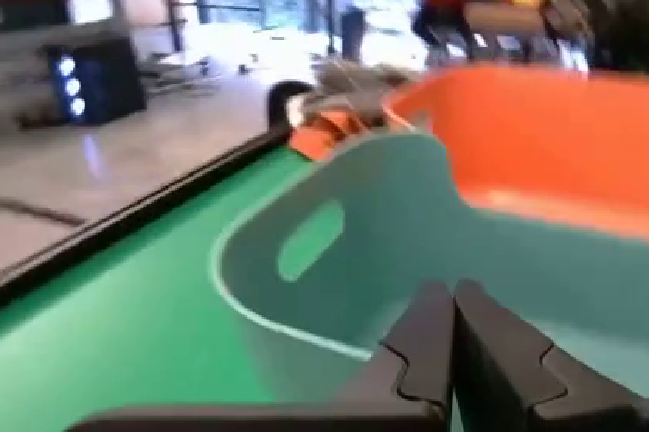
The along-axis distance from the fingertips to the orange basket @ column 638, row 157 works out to 12.8 in.
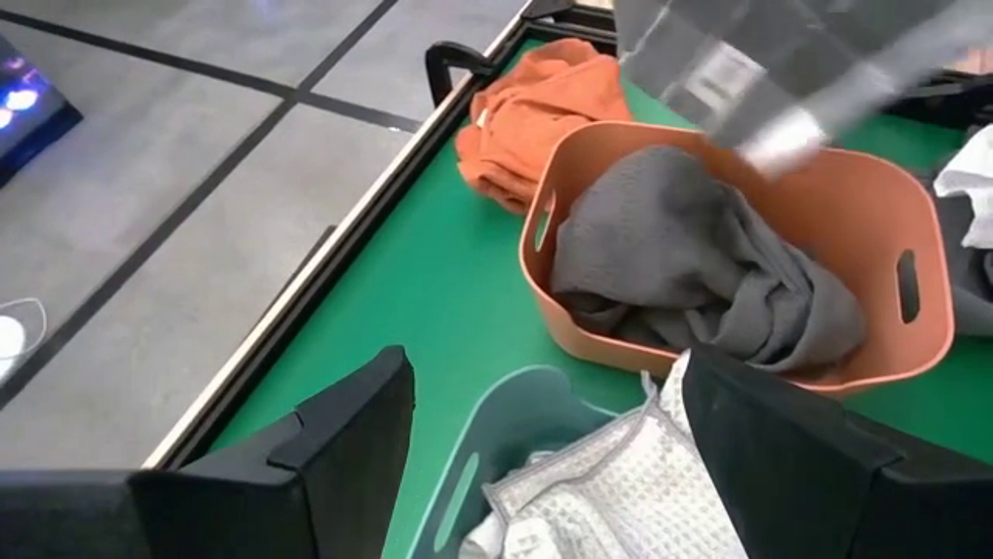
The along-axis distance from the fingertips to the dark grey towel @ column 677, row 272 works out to 10.3 in.
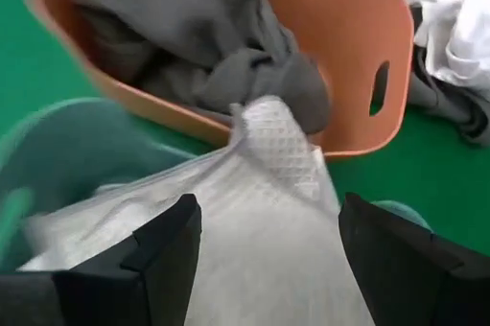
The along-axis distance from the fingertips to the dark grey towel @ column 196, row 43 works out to 6.7 in.
